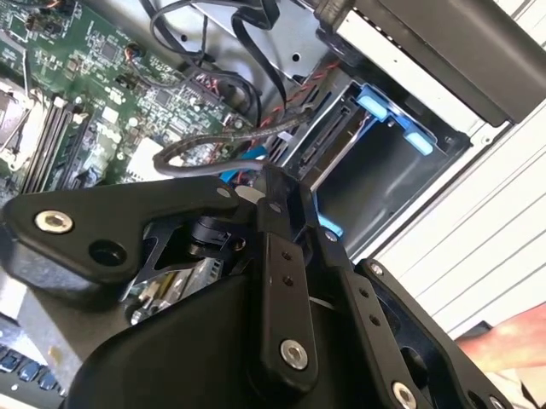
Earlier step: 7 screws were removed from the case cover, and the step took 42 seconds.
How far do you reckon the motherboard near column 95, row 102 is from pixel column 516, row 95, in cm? Estimated: 33.4 cm.
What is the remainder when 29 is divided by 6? The remainder when 29 is divided by 6 is 5.
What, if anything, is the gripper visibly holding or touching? Nothing that can be clearly seen.
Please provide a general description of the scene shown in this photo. The photo looks down past a black mechanical gripper into the open case of a computer. A green circuit board lies at the upper left, with cables running across to a dark drive bay that has blue plastic parts. A light, ridged surface and part of a person's skin are visible at the right.
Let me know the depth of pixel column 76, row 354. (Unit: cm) Maybe 6.2 cm.
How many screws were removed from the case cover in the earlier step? 7 screws.
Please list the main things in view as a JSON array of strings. ["black gripper", "green circuit board", "cables", "drive bay", "blue plastic parts", "metal computer case", "light ridged surface", "part of a person"]
